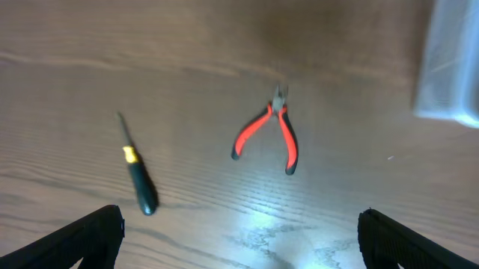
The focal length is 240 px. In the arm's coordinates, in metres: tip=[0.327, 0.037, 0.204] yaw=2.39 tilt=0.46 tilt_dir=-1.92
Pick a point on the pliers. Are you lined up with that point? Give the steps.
Pliers: pixel (277, 108)
Where the gripper would land: (272, 155)
Offset right in the picture ≈ 0.005 m
Offset up in the picture ≈ 0.059 m
Picture right, in the arm's axes = (cos(yaw), sin(yaw)) = (cos(2.39), sin(2.39)) = (-0.731, 0.683)
Picture up, in the arm's axes = (-sin(yaw), cos(yaw)) = (-0.683, -0.731)
Move = offset right × picture right + offset up × picture up = 0.005 × (-0.731, 0.683) + 0.059 × (-0.683, -0.731) = (-0.044, -0.040) m
New position = tip + move = (0.327, 0.037) + (-0.044, -0.040) = (0.283, -0.003) m
Distance to move = √((-0.044)² + (-0.040)²) = 0.059 m
Lined up (within 0.02 m)? 0.059 ≥ 0.02, so no
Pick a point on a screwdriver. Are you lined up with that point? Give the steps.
Screwdriver: pixel (147, 195)
Where the gripper would land: (272, 155)
Offset right in the picture ≈ -0.169 m
Offset up in the picture ≈ -0.059 m
Picture right, in the arm's axes = (cos(yaw), sin(yaw)) = (cos(2.39), sin(2.39)) = (-0.731, 0.683)
Picture up, in the arm's axes = (-sin(yaw), cos(yaw)) = (-0.683, -0.731)
Move = offset right × picture right + offset up × picture up = -0.169 × (-0.731, 0.683) + (-0.059) × (-0.683, -0.731) = (0.164, -0.072) m
New position = tip + move = (0.327, 0.037) + (0.164, -0.072) = (0.491, -0.035) m
Distance to move = √(0.164² + (-0.072)²) = 0.179 m
Lined up (within 0.02 m)? 0.179 ≥ 0.02, so no
